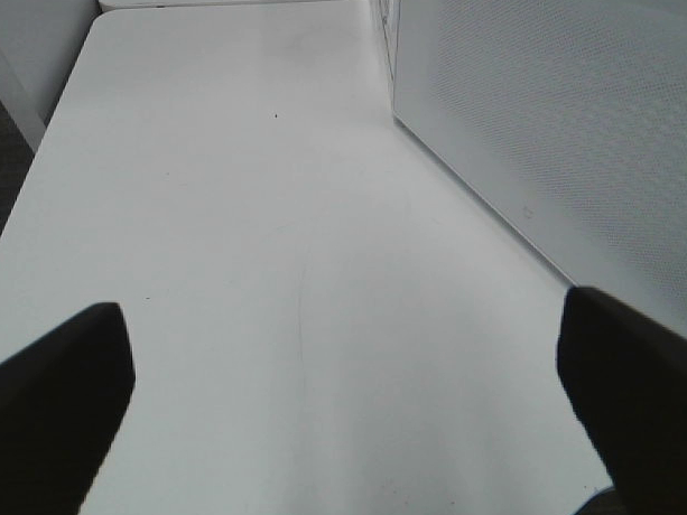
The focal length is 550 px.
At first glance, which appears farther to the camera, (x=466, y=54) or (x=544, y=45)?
(x=466, y=54)

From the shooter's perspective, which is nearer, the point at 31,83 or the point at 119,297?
the point at 119,297

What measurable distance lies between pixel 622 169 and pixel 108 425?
1.022 ft

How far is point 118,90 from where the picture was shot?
0.588 m

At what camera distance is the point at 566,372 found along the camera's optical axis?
12.3 cm

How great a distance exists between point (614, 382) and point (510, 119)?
320mm

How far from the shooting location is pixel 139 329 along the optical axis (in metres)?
0.406

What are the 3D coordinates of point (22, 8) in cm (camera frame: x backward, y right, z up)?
(-54.6, -32.0, 24.9)

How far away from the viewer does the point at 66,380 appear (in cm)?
9.6

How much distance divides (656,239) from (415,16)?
0.821ft

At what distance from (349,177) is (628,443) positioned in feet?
1.348

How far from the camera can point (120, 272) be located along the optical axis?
0.438 m

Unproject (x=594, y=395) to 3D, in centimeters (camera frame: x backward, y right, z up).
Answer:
(-11.2, 5.0, -2.7)

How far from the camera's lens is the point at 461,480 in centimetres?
33.7

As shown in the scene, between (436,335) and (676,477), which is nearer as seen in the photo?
(676,477)

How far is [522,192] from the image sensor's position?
0.418 metres

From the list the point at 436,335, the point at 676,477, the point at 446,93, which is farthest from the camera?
the point at 446,93

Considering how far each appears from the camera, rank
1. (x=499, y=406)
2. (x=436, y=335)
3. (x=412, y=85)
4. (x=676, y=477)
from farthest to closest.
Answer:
(x=412, y=85), (x=436, y=335), (x=499, y=406), (x=676, y=477)

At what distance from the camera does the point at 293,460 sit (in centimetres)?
34.6

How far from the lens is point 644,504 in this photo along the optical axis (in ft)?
0.321

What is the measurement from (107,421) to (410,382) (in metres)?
0.284

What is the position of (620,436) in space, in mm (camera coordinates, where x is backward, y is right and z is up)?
(-105, 51, -33)

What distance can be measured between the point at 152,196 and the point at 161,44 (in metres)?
0.250
